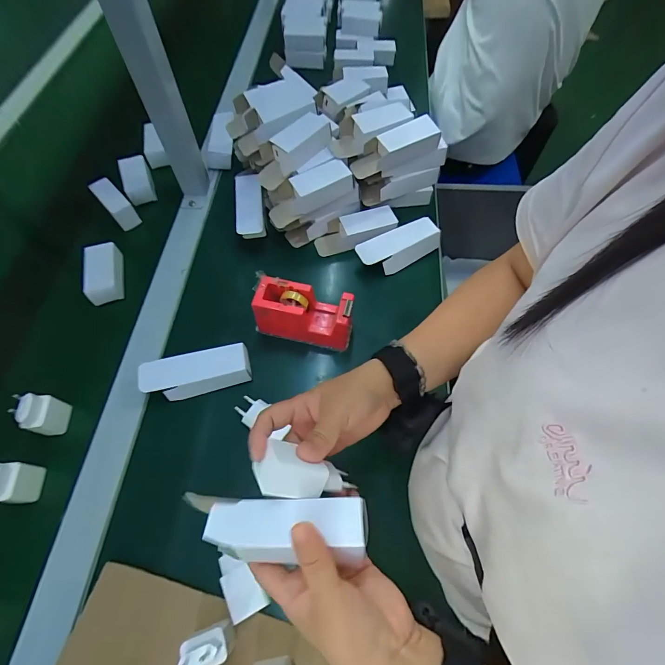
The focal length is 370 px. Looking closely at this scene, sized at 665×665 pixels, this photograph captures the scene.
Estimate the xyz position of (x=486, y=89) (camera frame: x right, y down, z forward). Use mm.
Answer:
(375, -593, 900)

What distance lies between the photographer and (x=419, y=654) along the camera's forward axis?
0.229 meters

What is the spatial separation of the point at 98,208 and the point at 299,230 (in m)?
0.346

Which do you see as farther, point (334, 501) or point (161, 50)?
point (161, 50)

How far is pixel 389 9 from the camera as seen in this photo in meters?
0.906

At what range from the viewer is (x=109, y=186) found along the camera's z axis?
63.1 cm

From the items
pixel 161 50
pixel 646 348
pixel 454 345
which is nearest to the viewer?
pixel 646 348

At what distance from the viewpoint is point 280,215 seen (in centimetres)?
56.6

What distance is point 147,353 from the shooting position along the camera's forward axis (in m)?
0.525

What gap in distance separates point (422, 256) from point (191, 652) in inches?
21.89

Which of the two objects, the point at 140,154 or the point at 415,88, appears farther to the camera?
the point at 415,88

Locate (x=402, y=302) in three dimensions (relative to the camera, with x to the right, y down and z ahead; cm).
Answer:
(11.0, -4.7, 58.2)

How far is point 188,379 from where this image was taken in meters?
0.472

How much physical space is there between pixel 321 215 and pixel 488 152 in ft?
2.282

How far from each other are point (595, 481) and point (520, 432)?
4.5cm

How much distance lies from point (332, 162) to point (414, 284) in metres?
0.226

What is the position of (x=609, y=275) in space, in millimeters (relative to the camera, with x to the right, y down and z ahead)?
(131, -27, 174)

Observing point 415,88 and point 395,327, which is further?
point 415,88

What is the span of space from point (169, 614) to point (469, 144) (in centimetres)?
115.9

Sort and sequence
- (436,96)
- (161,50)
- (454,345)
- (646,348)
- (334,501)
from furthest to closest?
1. (436,96)
2. (161,50)
3. (454,345)
4. (334,501)
5. (646,348)

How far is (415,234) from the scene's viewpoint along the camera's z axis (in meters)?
0.581

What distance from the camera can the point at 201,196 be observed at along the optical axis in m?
0.654

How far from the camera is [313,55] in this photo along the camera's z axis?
0.853 metres
